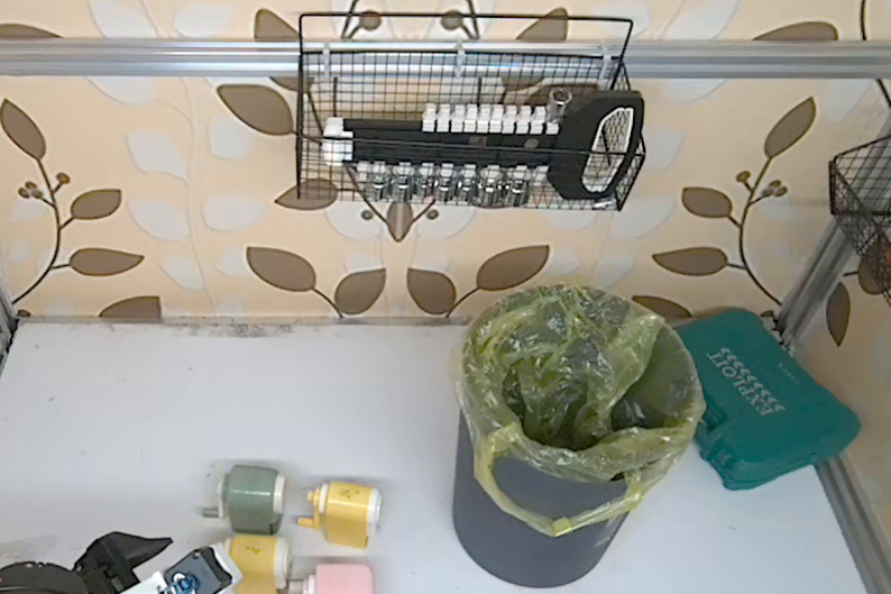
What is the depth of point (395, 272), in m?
1.195
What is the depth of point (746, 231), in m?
1.140
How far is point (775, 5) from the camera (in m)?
0.900
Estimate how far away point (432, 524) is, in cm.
101.2
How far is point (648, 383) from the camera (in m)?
0.839
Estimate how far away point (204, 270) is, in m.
1.191
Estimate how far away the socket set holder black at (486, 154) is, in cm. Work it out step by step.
Endpoints: (483, 102), (488, 205)
Physical size ≈ 11.3 cm
Size in pixels = √((488 − 483)² + (205 − 102)²) = 103 px
Focal length ≈ 830 px
Depth = focal length × physical size / size in pixels = 830 × 11.3 / 103 = 91.1 cm
